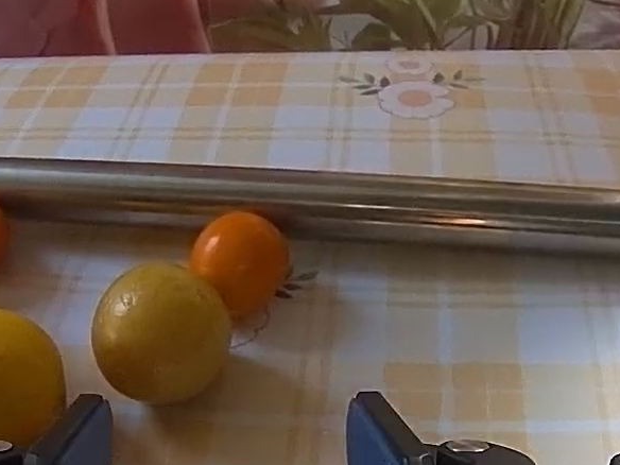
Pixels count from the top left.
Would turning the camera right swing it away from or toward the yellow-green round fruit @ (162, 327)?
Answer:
away from
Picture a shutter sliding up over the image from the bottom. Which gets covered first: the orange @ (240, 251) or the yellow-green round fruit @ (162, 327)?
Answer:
the yellow-green round fruit
